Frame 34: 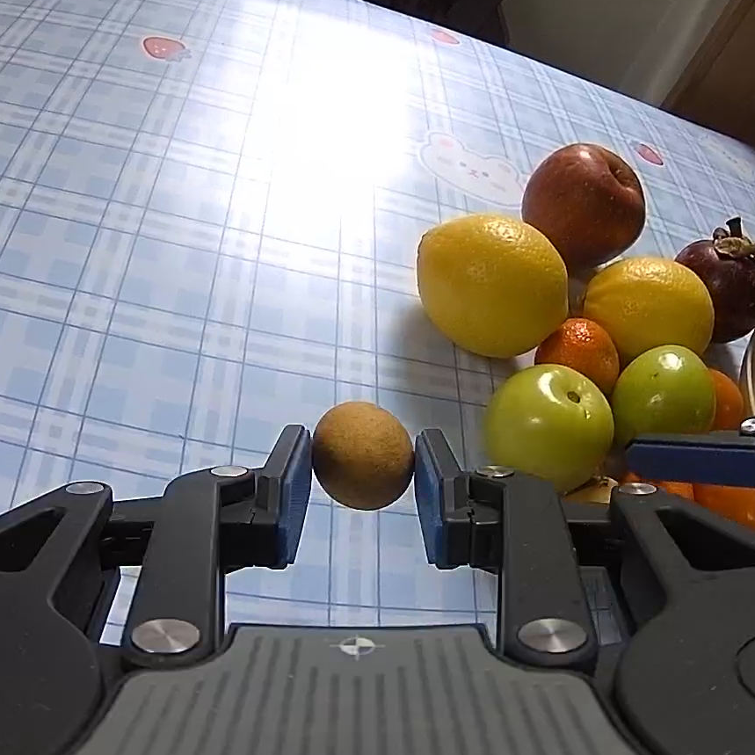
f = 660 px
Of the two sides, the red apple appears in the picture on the right.
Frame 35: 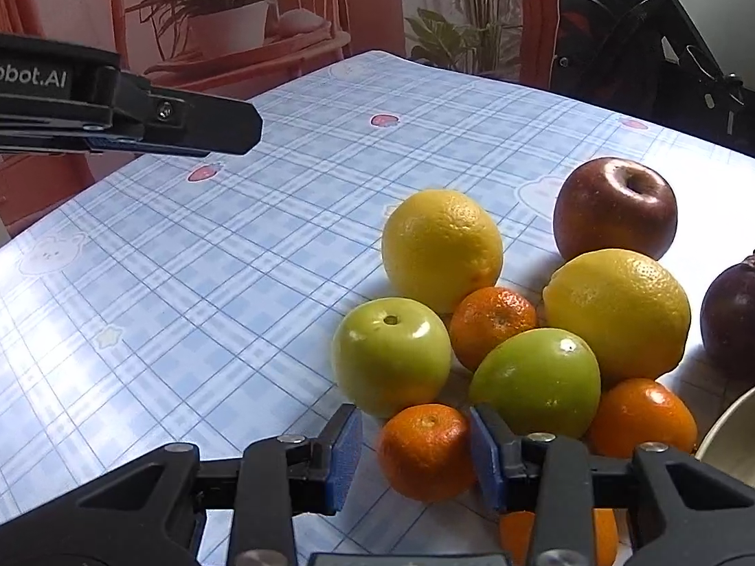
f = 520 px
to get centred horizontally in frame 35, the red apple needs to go left.
